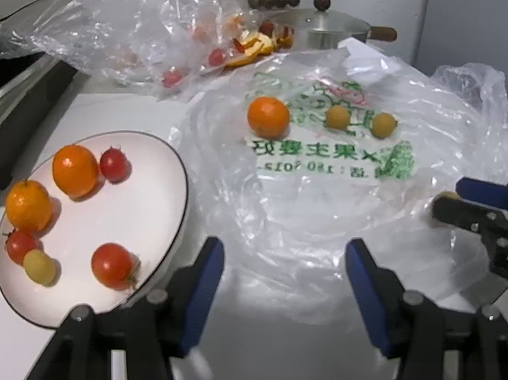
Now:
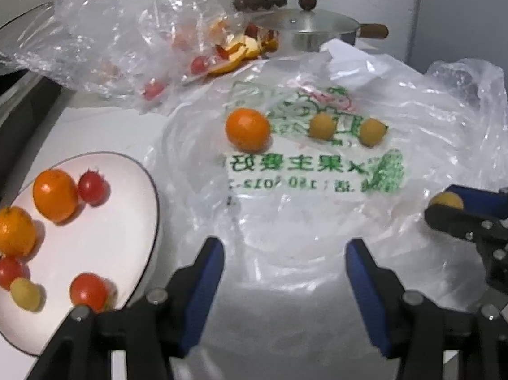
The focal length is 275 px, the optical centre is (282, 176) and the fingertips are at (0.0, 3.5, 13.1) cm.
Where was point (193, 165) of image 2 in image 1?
[218, 146]
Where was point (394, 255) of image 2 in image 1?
[408, 232]
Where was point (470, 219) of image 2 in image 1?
[476, 211]
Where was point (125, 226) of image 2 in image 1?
[149, 202]
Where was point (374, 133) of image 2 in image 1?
[386, 126]
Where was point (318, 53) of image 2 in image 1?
[335, 50]
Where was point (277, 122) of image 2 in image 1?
[294, 113]
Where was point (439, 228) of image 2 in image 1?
[445, 220]
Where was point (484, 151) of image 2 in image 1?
[486, 147]
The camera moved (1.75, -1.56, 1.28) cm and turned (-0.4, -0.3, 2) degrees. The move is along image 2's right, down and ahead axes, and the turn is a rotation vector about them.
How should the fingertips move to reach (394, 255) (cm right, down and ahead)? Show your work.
Match in image 1: (408, 232)
Lens distortion: too large to triangulate
Depth: about 17.0 cm
Right of the camera: about 7.6 cm
Down from the camera: about 5.4 cm
Offset = (right, down, depth) - fingertips = (7.6, 5.4, 17.0) - (0.0, 3.5, 13.1) = (7.6, 1.9, 3.9) cm
If I closed now, would that point be between the fingertips? no
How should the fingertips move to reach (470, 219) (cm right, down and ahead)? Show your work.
Match in image 1: (476, 211)
Lens distortion: too large to triangulate
Depth: about 13.7 cm
Right of the camera: about 11.4 cm
Down from the camera: about 2.7 cm
Offset = (right, down, depth) - fingertips = (11.4, 2.7, 13.7) - (0.0, 3.5, 13.1) = (11.4, -0.8, 0.6) cm
If I closed now, would that point be between the fingertips? no
